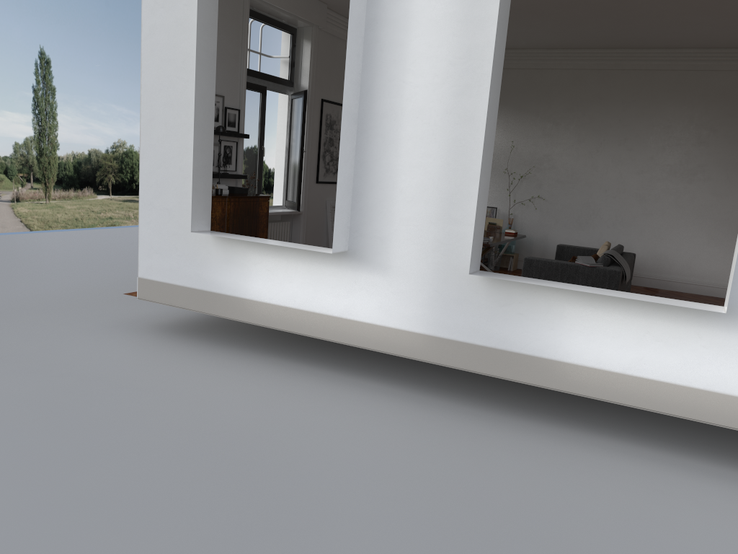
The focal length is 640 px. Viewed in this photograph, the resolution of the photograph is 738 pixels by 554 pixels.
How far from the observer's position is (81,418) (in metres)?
4.91

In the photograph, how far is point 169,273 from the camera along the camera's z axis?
23.0 feet

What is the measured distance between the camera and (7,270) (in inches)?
397

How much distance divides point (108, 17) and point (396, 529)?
31.9 ft

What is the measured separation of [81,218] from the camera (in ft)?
34.1

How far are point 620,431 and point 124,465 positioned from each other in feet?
13.2

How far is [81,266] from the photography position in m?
10.9

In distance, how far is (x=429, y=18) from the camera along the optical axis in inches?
210

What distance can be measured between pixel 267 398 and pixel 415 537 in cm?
231

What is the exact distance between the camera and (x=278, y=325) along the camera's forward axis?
645 cm

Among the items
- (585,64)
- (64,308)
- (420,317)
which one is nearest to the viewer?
(420,317)

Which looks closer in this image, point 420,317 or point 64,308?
point 420,317

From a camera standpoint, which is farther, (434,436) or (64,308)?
(64,308)

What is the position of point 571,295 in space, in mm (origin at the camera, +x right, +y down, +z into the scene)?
(1625, 36, 5136)

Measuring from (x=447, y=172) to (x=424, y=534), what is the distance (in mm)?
2998

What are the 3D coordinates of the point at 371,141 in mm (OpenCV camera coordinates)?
(23, -1337, 5729)

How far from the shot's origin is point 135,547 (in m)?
3.38

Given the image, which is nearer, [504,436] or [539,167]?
[504,436]

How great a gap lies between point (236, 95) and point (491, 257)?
565 centimetres

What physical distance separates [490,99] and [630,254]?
613cm

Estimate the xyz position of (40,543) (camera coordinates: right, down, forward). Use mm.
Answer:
(-1717, 1320, 3342)

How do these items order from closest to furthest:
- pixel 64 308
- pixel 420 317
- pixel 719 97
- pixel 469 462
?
1. pixel 469 462
2. pixel 420 317
3. pixel 64 308
4. pixel 719 97

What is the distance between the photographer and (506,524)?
391cm
